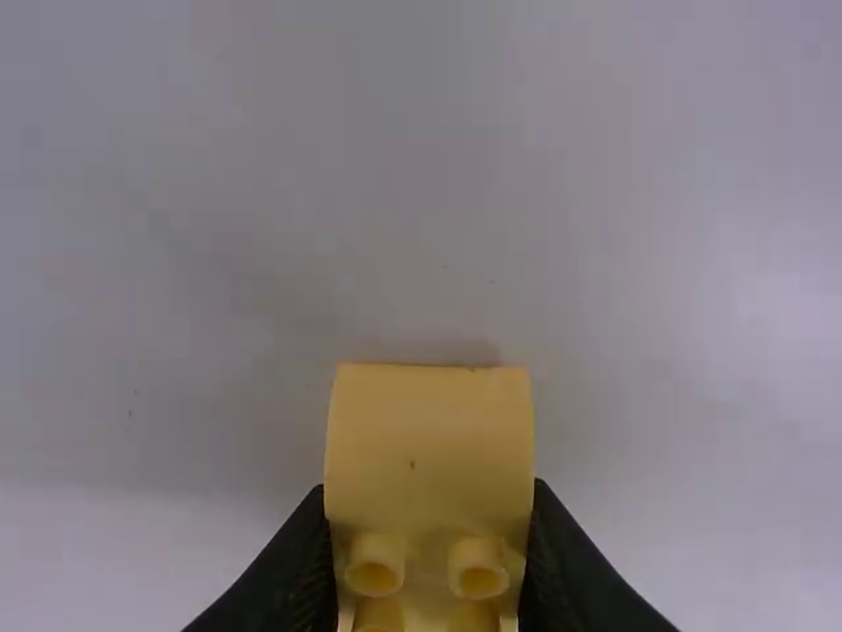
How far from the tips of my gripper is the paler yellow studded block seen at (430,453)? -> I estimate 22 millimeters.
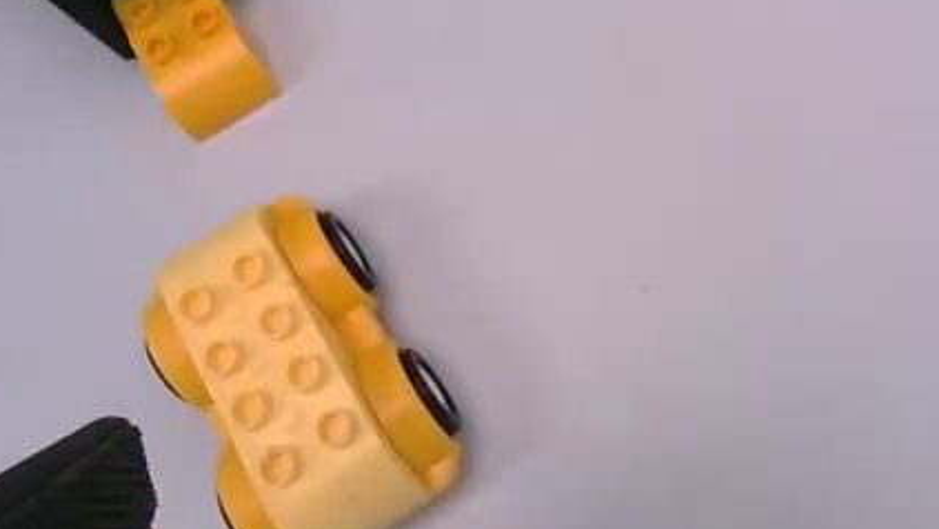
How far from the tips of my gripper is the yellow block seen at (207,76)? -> I estimate 216 millimeters.
